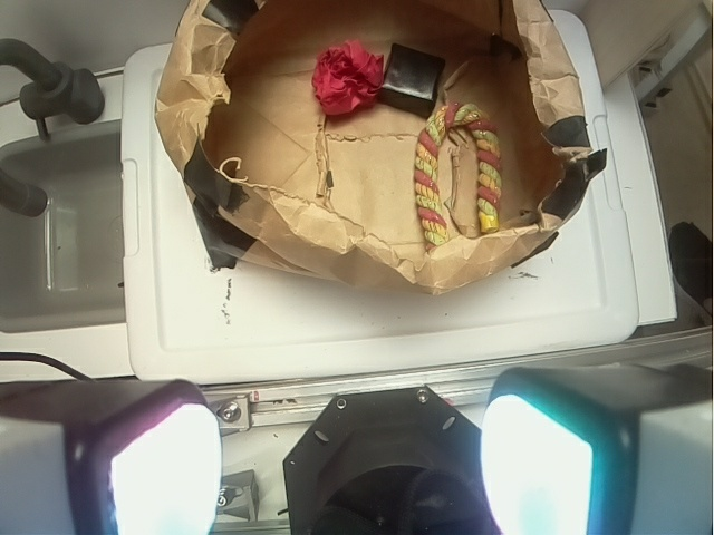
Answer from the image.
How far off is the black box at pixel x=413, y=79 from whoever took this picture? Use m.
0.286 m

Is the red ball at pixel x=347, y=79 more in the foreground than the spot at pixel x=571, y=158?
no

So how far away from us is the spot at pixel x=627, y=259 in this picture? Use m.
0.290 m

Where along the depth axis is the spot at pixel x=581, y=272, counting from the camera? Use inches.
11.4 in

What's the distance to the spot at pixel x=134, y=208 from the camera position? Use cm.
31.0 cm

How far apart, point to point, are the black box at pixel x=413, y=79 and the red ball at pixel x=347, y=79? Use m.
0.053 m

